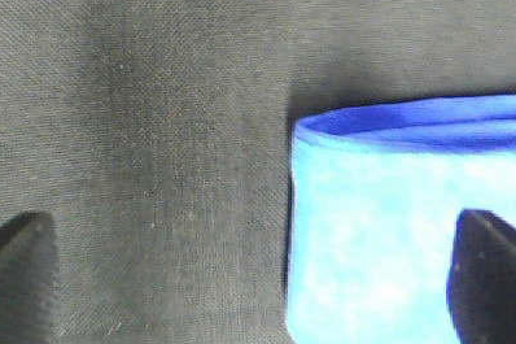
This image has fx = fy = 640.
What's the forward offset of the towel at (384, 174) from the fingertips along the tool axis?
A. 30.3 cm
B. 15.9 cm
B

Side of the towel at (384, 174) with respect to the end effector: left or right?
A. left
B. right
B

